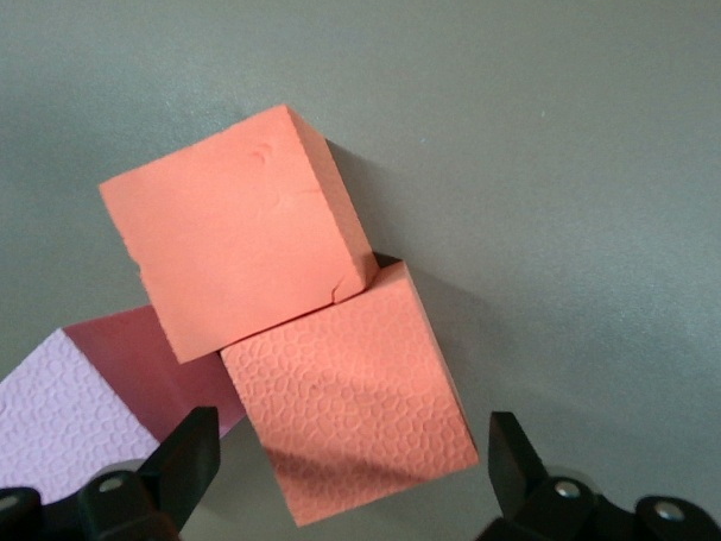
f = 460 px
In the picture, if the pink block at (125, 344) slid a little to the right, would the sideways gap between the pink block at (125, 344) and the orange block at (347, 391) widen?
no
If you push the pink block at (125, 344) sideways from its right side, as seen from the camera, does it move away from the gripper or toward the gripper?
away from the gripper
